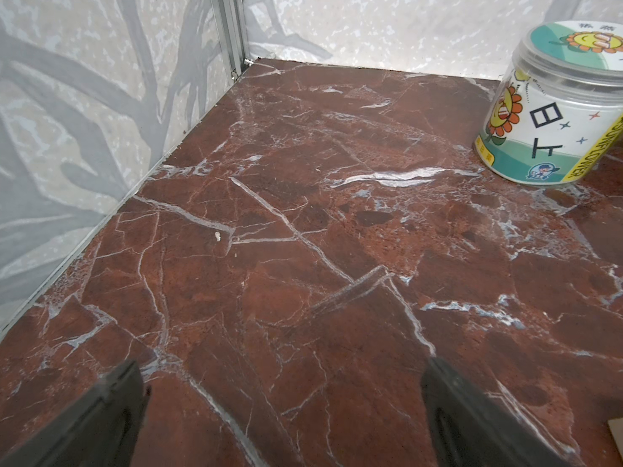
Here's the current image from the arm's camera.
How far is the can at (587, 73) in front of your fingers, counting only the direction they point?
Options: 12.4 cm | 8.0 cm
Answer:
12.4 cm
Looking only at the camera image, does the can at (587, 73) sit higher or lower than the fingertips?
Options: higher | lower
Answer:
higher
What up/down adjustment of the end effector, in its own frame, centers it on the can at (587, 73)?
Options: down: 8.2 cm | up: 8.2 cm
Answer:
up: 8.2 cm
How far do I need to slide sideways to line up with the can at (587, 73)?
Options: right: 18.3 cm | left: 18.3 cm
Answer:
right: 18.3 cm
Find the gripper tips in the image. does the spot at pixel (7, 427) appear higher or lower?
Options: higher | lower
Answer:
lower
